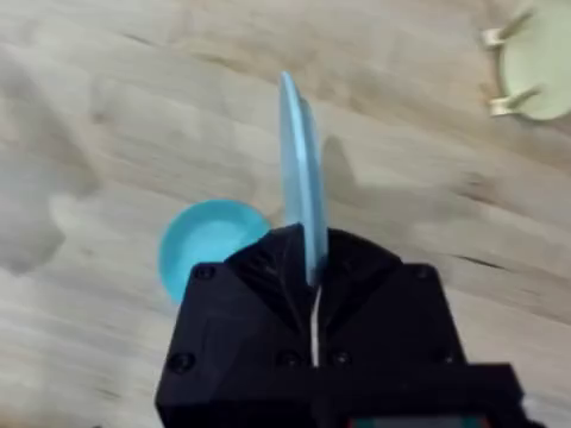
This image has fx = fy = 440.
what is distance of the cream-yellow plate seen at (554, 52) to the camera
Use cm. 35.3 centimetres
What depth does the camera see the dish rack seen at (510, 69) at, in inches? 16.1 inches
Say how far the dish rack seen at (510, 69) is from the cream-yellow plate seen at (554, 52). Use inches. 2.2 inches
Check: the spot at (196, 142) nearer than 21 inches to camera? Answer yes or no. yes
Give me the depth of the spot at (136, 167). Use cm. 43.0 centimetres
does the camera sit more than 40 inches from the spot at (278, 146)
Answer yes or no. no
